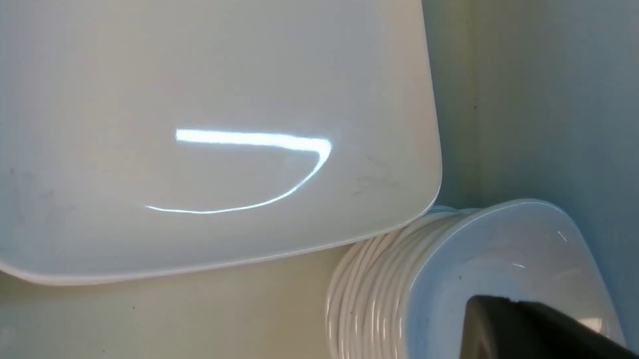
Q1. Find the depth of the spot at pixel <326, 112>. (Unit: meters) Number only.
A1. 0.304

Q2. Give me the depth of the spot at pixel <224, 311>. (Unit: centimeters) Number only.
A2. 31.6

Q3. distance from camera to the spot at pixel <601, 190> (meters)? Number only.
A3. 0.332

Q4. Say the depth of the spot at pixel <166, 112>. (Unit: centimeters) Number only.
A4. 27.0

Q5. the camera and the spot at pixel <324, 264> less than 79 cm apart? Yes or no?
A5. yes

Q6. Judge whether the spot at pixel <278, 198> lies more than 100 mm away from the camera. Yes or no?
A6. yes

